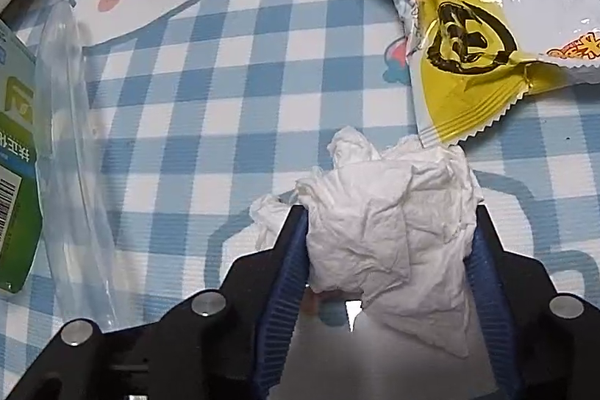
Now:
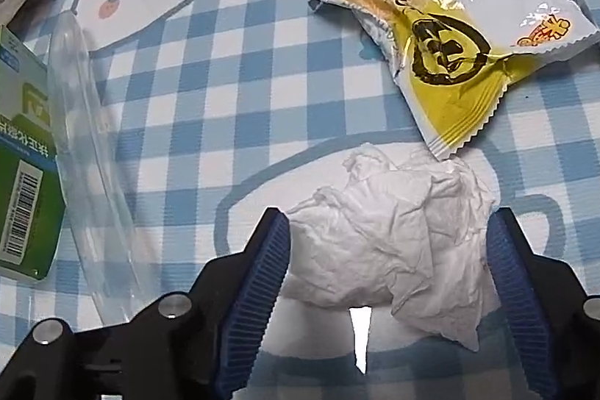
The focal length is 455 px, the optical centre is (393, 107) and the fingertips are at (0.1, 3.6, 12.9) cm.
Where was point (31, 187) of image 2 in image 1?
[8, 194]
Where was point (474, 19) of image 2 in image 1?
[509, 18]
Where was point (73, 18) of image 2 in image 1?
[70, 8]
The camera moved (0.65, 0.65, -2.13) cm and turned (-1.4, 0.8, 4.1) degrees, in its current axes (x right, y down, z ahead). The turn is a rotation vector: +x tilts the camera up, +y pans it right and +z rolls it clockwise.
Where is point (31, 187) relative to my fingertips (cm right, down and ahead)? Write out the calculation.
Match in image 1: (8, 194)
Lens distortion: too large to triangulate
Depth ≈ 14.0 cm
Right of the camera ≈ -14.8 cm
Down from the camera ≈ 3.2 cm
Offset = (right, down, depth) − fingertips = (-14.8, 3.2, 14.0) − (0.1, 3.6, 12.9) = (-14.9, -0.4, 1.1) cm
Between the fingers? no
